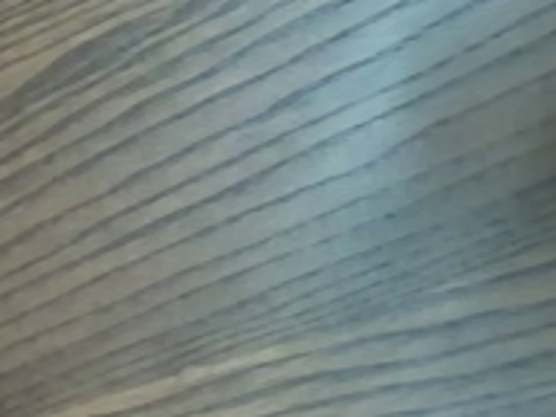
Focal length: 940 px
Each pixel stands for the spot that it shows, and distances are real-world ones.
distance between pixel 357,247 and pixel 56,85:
12 centimetres
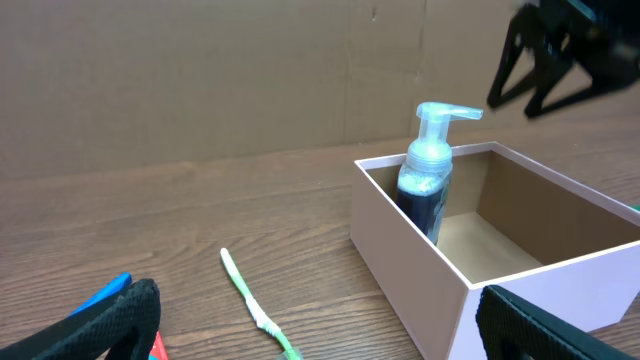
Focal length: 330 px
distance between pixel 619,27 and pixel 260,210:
39 centimetres
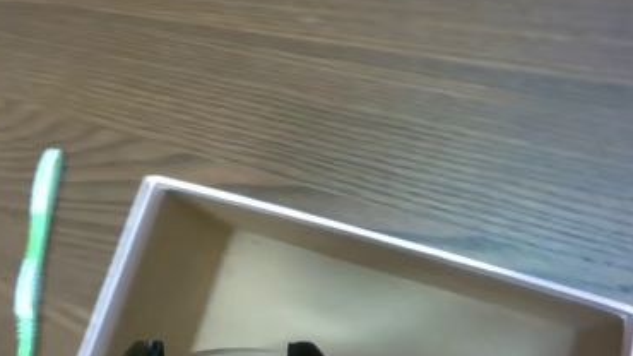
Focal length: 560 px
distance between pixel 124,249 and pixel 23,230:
19 centimetres
